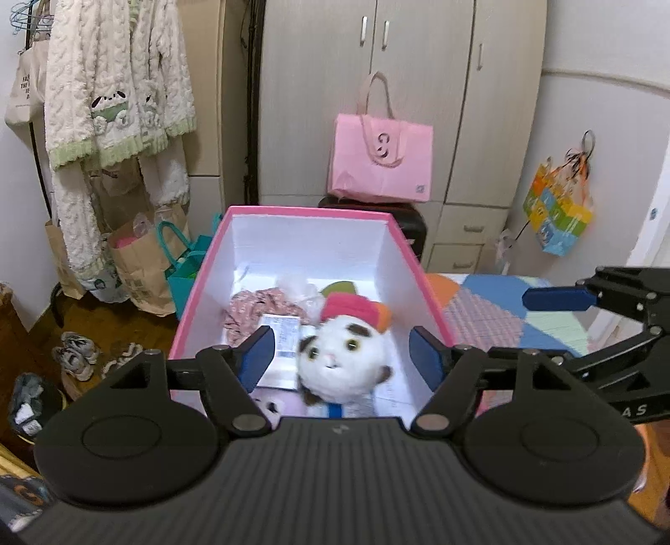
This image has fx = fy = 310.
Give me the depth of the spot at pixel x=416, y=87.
Around 89.7 centimetres
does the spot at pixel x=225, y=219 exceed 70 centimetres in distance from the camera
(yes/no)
No
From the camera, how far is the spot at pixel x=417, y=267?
Around 29.4 centimetres
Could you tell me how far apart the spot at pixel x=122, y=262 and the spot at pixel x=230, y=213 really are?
Around 75.9 centimetres
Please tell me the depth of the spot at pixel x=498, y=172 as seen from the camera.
Around 109.2 centimetres
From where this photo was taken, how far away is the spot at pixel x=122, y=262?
Around 84.8 centimetres
